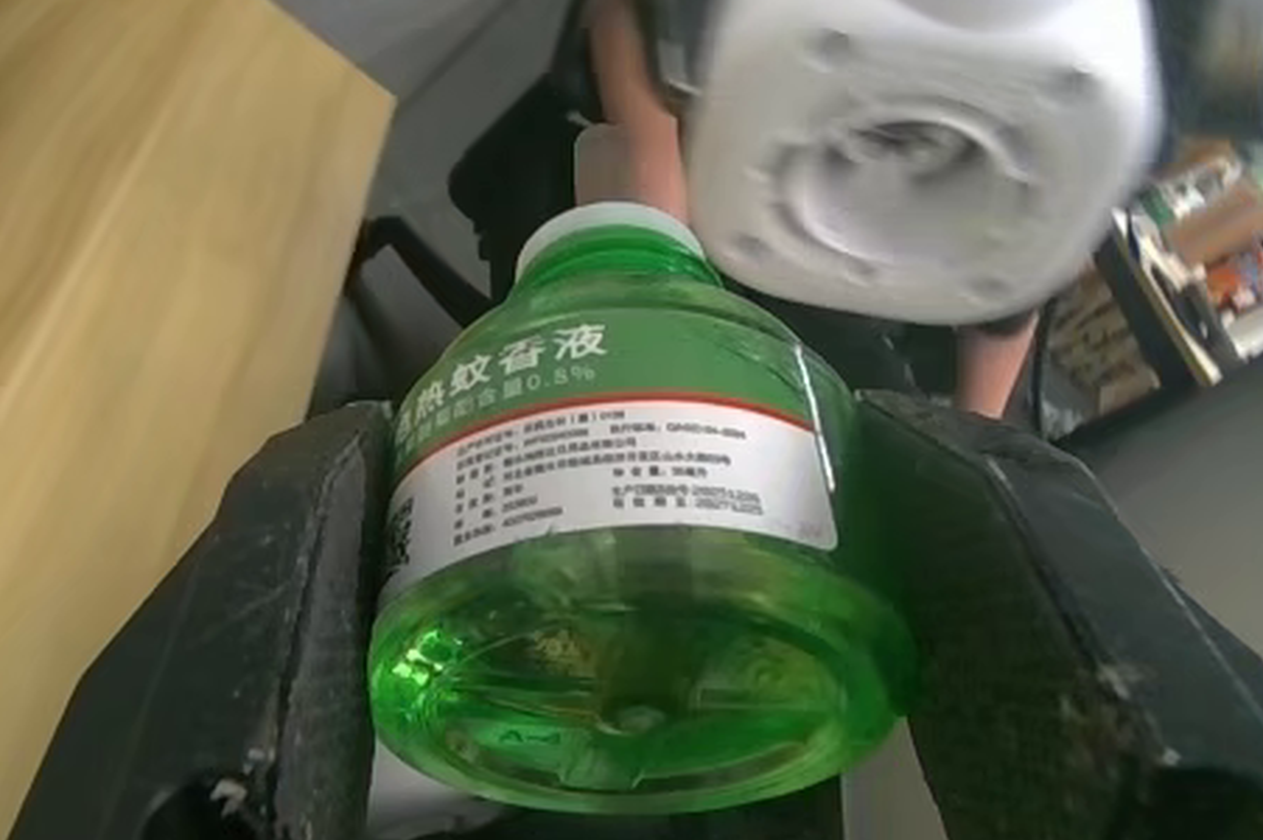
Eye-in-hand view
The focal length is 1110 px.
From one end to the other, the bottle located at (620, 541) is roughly 5.1 cm.
